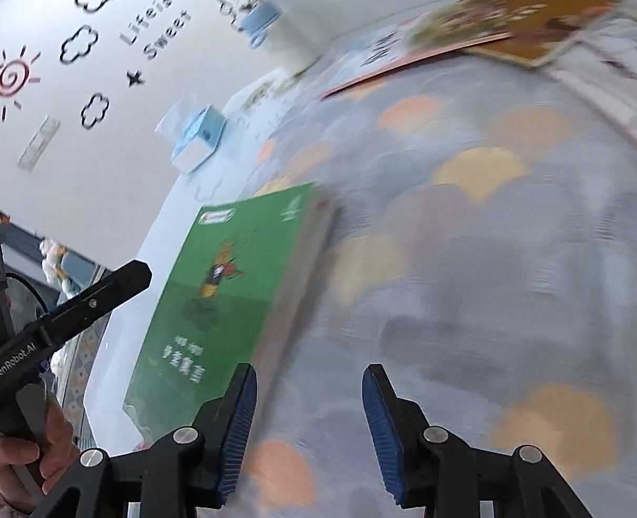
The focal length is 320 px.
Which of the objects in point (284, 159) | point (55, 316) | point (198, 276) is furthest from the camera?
point (284, 159)

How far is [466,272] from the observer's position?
0.15 metres

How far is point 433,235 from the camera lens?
169 mm

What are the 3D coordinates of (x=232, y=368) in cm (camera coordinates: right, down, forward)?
(-5.4, 6.8, 18.8)

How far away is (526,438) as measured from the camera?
92mm

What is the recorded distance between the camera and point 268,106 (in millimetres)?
491

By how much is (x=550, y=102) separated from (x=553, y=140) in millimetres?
38

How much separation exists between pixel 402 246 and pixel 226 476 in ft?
0.48

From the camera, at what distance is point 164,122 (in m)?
0.52

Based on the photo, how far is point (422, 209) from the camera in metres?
0.18

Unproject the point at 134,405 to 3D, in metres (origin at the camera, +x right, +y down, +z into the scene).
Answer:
(-0.172, 0.132, 0.244)

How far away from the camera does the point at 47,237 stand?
1066mm

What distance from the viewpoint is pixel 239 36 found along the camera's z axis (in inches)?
63.74

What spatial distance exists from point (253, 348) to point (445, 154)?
0.17m

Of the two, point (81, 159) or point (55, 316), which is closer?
point (55, 316)

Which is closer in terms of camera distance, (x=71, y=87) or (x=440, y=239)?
(x=440, y=239)

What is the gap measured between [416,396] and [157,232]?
1.809 feet

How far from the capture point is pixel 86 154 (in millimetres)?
1148

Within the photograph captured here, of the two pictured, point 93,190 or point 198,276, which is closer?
point 198,276

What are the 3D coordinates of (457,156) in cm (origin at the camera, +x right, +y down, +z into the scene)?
(8.7, -6.6, 18.3)

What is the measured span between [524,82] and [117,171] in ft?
5.12

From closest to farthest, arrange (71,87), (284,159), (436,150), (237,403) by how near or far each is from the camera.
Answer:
(237,403) → (436,150) → (284,159) → (71,87)

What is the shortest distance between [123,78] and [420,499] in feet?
5.92
